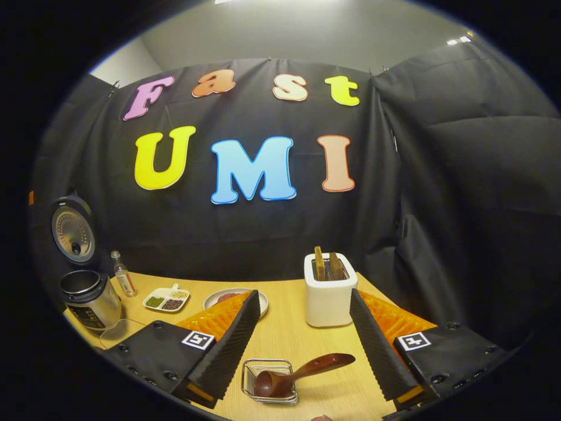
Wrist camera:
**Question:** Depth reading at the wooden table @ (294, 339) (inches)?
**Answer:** Approximately 13.4in

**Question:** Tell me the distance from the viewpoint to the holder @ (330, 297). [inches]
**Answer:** Approximately 13.7in

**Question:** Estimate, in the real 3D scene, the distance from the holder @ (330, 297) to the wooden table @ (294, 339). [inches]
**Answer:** Approximately 6.1in

